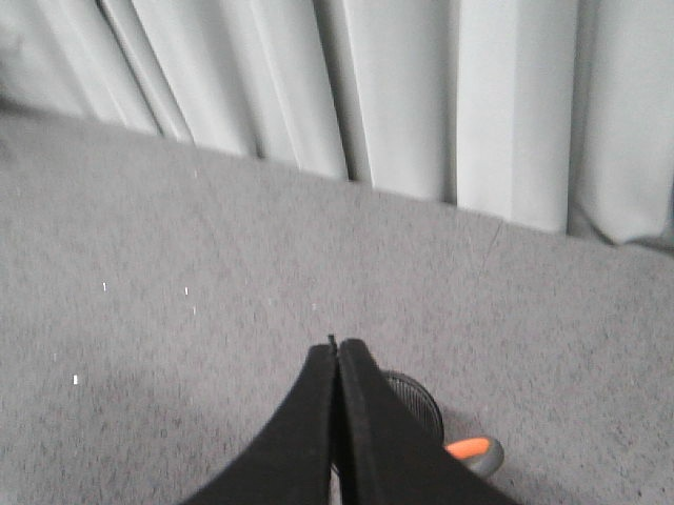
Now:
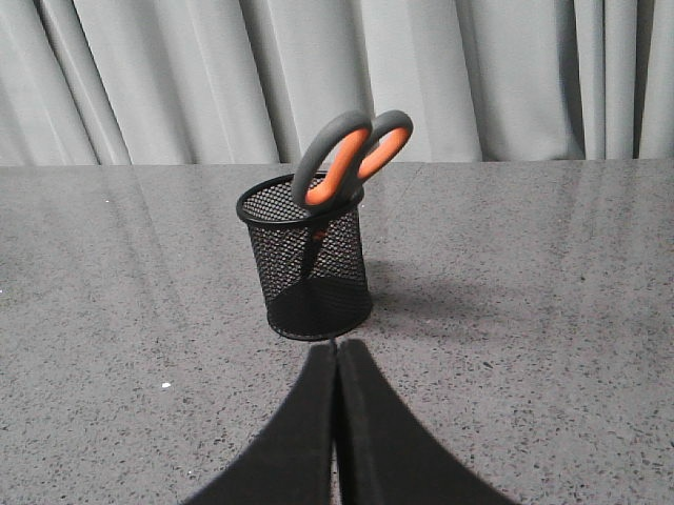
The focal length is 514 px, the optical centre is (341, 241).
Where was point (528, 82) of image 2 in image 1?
[638, 164]
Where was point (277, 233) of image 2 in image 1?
hidden
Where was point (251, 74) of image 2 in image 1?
[324, 94]
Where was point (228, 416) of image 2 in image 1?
out of view
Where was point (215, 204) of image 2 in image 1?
[283, 250]
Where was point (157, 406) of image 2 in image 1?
out of view
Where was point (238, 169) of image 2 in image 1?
[304, 183]
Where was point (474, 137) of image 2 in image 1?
[562, 204]
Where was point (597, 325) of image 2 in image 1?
out of view
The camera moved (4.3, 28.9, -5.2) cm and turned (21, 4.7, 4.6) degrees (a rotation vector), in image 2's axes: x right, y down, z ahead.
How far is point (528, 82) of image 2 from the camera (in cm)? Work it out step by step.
Match in image 1: (638, 164)
Lens distortion: small
Without the rotation = (638, 164) rotated by (-21, -4.7, -4.6) degrees = (586, 332)
Parallax in y = 332 - 82 = 250 px
Pixels from centre = 332 - 241 = 91 px
Depth = (focal length * move down - pixels from centre * move ahead) / parallax = (514 * 28.9 - 91 * (-5.2)) / 250 = (14854.6 - (-473.2)) / 250 = 15327.8 / 250 = 61.3 cm
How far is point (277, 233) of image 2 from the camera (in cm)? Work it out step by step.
Match in image 1: hidden, so can't triangulate
Depth by eye: about 32.7 cm
